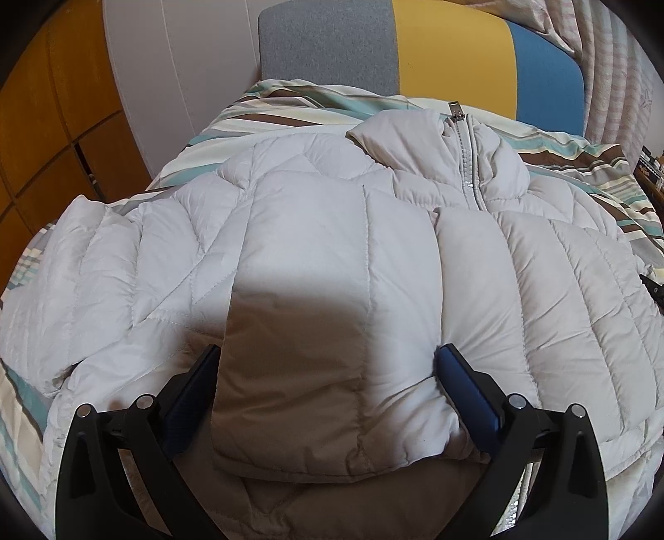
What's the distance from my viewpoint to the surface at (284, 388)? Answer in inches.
The depth is 3.0 in.

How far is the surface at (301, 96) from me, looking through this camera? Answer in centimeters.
50.4 cm.

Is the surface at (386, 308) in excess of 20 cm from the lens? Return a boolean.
False

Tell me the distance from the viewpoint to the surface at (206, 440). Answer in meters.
Close to 0.072 m.

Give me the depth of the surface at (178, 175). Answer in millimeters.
Roughly 291 mm.

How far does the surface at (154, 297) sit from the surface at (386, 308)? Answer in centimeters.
The distance is about 10.4 cm.

